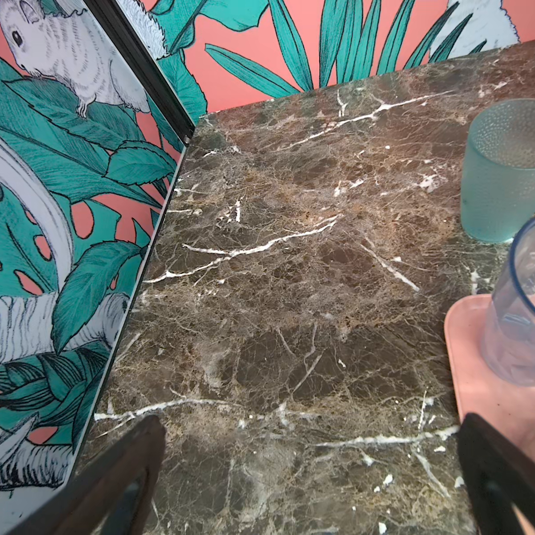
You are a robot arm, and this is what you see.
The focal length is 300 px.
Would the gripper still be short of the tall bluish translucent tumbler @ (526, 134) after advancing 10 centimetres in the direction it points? yes
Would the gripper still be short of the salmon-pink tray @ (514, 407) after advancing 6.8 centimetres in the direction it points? yes
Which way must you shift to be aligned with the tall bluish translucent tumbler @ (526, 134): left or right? right
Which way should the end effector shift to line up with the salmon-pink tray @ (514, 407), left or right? right
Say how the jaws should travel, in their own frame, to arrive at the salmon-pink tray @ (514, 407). right by 17.4 centimetres, then down by 12.7 centimetres, then forward by 10.7 centimetres
